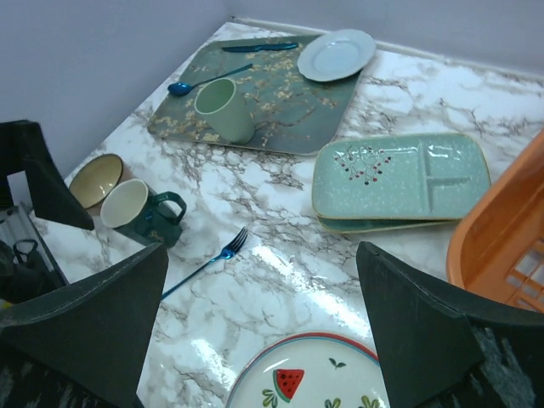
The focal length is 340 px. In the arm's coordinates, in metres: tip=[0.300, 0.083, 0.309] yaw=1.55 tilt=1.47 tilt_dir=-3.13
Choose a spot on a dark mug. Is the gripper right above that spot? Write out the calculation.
Dark mug: at (133, 210)
Where the gripper would land: (349, 355)
Offset right in the image ≈ -0.285 m
Offset up in the image ≈ 0.210 m
Image right, in the arm's axes = (cos(yaw), sin(yaw)) = (cos(1.55), sin(1.55)) = (0.021, 1.000)
Image up, in the arm's axes = (-sin(yaw), cos(yaw)) = (-1.000, 0.021)
Move = offset right · image right + offset up · image up = -0.285 · (0.021, 1.000) + 0.210 · (-1.000, 0.021) = (-0.216, -0.281) m
New position = tip + move = (0.300, 0.083) + (-0.216, -0.281) = (0.084, -0.198) m
Length of the move = √((-0.216)² + (-0.281)²) = 0.354 m
Lined up (within 0.02 m)? 0.354 ≥ 0.02, so no
